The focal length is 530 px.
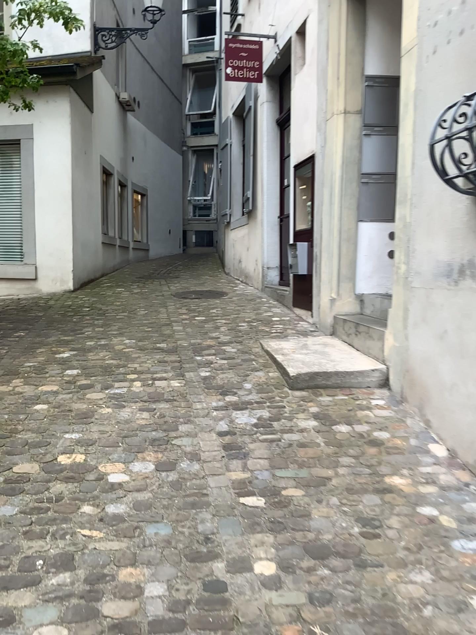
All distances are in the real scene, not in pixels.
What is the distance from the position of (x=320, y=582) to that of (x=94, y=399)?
1826mm

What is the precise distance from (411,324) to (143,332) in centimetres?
247

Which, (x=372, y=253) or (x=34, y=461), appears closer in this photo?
(x=34, y=461)

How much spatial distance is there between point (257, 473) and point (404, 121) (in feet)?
7.15

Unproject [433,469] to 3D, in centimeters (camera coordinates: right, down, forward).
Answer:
(95, 76, 254)

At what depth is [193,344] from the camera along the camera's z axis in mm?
4348

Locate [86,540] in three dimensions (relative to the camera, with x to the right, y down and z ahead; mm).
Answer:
(-557, 854, 1962)

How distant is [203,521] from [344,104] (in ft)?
11.9

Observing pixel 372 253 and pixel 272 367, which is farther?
pixel 372 253

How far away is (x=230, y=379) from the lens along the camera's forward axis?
140 inches

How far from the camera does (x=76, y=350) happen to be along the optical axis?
4184 millimetres

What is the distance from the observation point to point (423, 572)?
6.13 ft

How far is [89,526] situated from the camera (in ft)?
6.70

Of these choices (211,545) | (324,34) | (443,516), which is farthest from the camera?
(324,34)

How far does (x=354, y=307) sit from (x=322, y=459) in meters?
2.21

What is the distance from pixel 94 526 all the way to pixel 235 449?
2.74 ft

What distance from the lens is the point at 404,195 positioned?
315 cm

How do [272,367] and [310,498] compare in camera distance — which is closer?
[310,498]

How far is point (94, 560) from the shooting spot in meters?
1.87

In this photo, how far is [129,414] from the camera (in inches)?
118

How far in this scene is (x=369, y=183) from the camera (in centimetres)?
461

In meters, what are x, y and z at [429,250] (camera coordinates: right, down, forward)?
(1.06, -0.33, 2.92)

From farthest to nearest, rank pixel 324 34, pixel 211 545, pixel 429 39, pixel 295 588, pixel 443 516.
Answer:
1. pixel 324 34
2. pixel 429 39
3. pixel 443 516
4. pixel 211 545
5. pixel 295 588
